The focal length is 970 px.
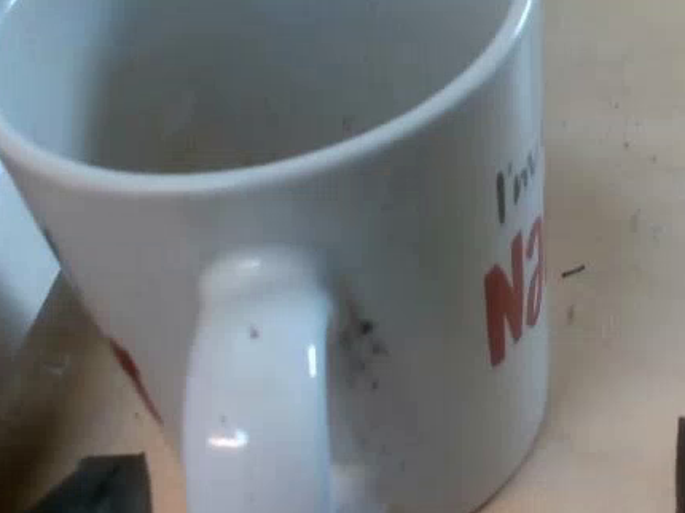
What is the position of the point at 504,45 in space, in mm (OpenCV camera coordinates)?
(21, -28, 128)

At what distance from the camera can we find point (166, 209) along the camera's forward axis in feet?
0.40

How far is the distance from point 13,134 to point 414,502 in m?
0.09

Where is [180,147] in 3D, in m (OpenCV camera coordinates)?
(-0.031, -0.021, 0.188)

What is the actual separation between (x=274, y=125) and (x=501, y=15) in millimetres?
64

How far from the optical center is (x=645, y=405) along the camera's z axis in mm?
195

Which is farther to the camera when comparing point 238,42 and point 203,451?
point 238,42

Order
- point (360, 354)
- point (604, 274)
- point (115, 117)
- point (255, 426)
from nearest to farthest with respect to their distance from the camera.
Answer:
point (255, 426)
point (360, 354)
point (115, 117)
point (604, 274)

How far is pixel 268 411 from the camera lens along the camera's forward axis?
111 mm

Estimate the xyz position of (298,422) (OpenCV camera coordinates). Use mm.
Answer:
(-5, 19, 110)

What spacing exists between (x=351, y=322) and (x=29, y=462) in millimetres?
108

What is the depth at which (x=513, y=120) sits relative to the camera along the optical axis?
13.5 cm

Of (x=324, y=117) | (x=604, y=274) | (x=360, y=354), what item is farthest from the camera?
(x=604, y=274)

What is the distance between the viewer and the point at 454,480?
174 millimetres

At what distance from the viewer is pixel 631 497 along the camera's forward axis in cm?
18.2

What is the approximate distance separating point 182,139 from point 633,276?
0.344 feet

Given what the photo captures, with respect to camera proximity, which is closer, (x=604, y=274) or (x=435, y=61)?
(x=435, y=61)

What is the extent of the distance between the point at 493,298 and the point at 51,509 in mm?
75

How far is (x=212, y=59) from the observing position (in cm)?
18.5

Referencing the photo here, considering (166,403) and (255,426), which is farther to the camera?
(166,403)

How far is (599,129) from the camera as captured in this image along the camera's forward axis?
255 millimetres

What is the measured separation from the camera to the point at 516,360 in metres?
0.17

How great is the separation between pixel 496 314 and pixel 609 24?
164mm
